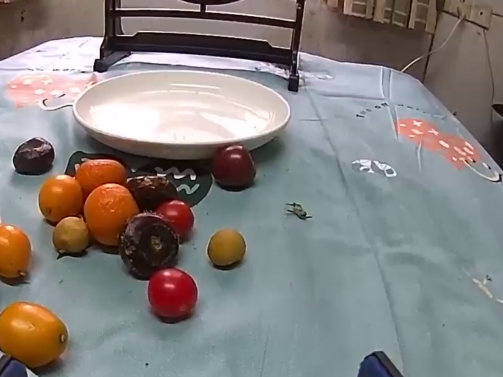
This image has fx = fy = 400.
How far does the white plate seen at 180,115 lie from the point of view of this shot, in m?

0.476

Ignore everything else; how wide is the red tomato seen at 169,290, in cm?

3.0

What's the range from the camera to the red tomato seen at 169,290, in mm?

235

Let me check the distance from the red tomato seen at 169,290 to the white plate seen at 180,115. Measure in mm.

306

